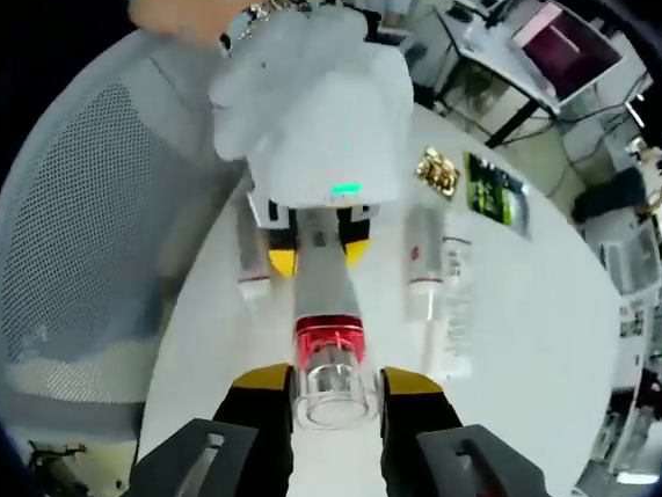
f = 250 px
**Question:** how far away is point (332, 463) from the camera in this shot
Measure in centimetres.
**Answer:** Looks like 18.4 cm.

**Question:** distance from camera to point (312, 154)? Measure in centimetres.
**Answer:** I'd say 7.4 cm.

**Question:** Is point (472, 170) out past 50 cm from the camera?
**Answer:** No

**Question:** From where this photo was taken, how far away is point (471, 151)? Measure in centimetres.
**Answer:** Estimated at 34.3 cm.

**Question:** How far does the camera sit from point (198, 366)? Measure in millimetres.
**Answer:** I'd estimate 193 mm.

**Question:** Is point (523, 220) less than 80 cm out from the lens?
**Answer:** Yes

